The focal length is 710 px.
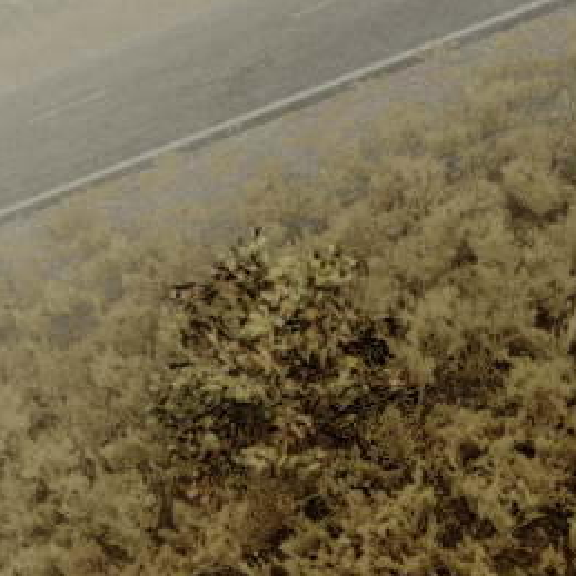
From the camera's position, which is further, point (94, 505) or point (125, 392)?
point (125, 392)

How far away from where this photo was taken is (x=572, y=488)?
5628 mm

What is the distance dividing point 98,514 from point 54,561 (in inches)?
20.8

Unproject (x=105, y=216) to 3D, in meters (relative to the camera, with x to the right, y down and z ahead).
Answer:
(-2.83, -1.09, 10.59)

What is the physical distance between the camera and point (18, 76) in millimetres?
18325

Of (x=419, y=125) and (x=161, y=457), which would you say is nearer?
(x=161, y=457)

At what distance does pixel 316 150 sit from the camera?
1049 cm

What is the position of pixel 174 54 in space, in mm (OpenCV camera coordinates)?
(-2503, -4979, 15045)

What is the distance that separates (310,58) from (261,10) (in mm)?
3801

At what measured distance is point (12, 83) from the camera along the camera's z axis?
1779 centimetres

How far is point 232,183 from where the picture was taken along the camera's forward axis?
10.4 metres

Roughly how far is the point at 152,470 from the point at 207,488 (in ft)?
4.52

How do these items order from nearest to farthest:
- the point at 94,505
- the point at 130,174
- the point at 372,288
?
the point at 94,505
the point at 372,288
the point at 130,174

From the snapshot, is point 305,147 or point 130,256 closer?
point 130,256

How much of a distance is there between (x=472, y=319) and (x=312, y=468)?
217 cm

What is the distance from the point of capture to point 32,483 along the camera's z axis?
6405 mm

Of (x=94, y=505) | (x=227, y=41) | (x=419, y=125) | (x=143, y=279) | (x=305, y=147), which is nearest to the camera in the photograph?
(x=94, y=505)

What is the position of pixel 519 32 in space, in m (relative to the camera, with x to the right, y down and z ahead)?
(3.44, -3.94, 11.76)

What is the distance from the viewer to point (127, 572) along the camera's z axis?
199 inches

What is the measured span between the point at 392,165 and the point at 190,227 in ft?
9.01

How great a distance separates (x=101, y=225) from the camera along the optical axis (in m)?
9.50

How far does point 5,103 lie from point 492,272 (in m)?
13.3

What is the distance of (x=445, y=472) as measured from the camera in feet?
18.9
